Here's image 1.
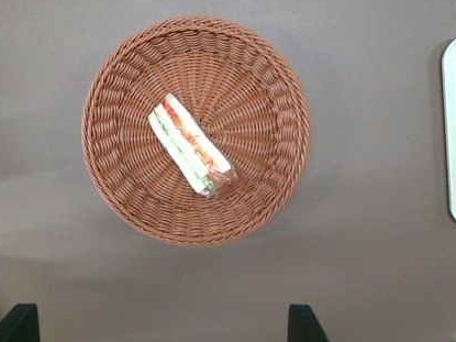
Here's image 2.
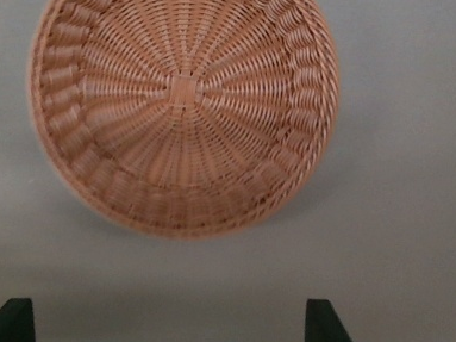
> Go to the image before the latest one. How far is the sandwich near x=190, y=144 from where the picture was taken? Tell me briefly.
Close to 51.3 cm.
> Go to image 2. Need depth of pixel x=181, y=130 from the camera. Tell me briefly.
48.4 cm from the camera.
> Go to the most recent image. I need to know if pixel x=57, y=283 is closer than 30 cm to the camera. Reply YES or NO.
NO.
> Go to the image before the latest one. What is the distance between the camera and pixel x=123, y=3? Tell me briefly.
Looks like 56.7 cm.
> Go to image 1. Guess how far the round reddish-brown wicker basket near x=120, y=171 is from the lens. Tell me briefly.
Somewhere near 58.5 cm.
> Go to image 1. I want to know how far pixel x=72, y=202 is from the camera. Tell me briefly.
About 60.8 cm.
